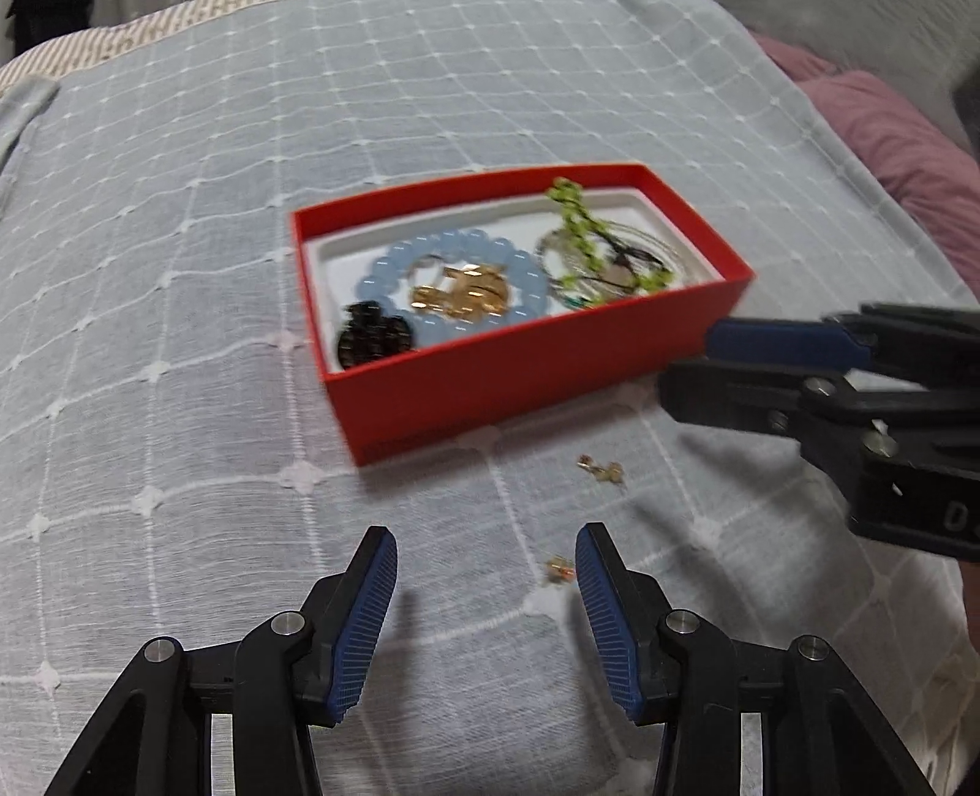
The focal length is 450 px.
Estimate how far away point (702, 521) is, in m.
0.165
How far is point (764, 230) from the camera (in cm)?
29.9
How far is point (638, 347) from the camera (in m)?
0.179
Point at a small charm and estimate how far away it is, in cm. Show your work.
Position in the image: (372, 335)
Edge pixels: (337, 340), (404, 320)
Span in pixels = sqrt((404 - 337)^2 + (340 - 320)^2) = 70 px
True span ≈ 2.2 cm
Distance = focal length * true span / span in pixels = 450 * 2.2 / 70 = 14.1 cm
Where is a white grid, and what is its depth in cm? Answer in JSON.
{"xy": [372, 92], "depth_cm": 41.2}
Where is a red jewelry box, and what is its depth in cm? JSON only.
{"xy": [413, 399], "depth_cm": 14.8}
